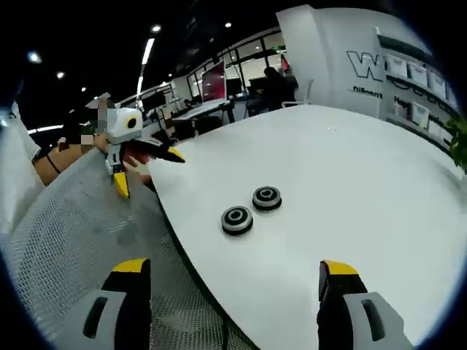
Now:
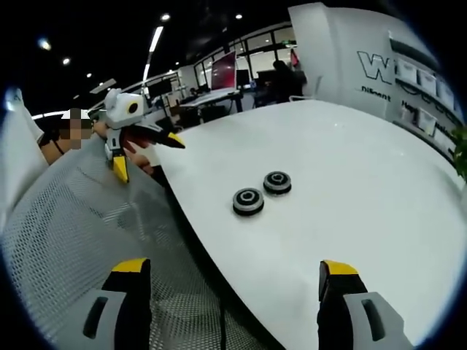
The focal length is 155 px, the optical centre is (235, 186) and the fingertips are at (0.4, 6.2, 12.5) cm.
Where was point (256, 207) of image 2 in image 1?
[245, 226]
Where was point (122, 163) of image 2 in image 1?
[122, 179]
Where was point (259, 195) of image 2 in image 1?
[247, 213]
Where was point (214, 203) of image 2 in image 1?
[205, 223]
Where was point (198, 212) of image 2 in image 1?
[189, 232]
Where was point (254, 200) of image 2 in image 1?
[242, 219]
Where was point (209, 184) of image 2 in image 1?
[200, 202]
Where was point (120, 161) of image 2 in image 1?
[121, 177]
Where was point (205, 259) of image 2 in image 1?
[197, 279]
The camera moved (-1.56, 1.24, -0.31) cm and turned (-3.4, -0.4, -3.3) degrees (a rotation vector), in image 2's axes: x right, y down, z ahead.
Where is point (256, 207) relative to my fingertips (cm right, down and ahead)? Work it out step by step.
Match in image 1: (245, 226)
Lens distortion: small
Without the rotation = (245, 226) rotated by (3.4, 0.4, 3.3) degrees = (244, 217)
Parallax in x = 244 - 256 = -12 px
Pixels from centre = 244 - 235 = 9 px
Depth = (focal length * move right - pixels from centre * move ahead) / parallax = (155 * (-1.56) - 9 * (-0.31)) / (-12) = (-241.8 - (-2.79)) / (-12) = -239.01 / (-12) = 19.9 cm
Right of the camera = (x - centre x) * depth / focal length = (256 - 235) * 19.9 / 155 = 2.7 cm
Down from the camera = (y - centre y) * depth / focal length = (207 - 186) * 19.9 / 155 = 2.7 cm
From the fingertips = (right, down, depth) - fingertips = (2.7, 2.7, 19.9) - (0.4, 6.2, 12.5) = (2.3, -3.5, 7.4) cm
Would the fingertips close on that exact spot? no
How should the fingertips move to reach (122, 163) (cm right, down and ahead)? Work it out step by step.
Match in image 1: (122, 179)
Lens distortion: too large to triangulate
Estimated depth: about 21.0 cm
Right of the camera: about -19.2 cm
Down from the camera: about -3.9 cm
From the fingertips = (right, down, depth) - fingertips = (-19.2, -3.9, 21.0) - (0.4, 6.2, 12.5) = (-19.6, -10.1, 8.5) cm
Would the fingertips close on that exact spot? no
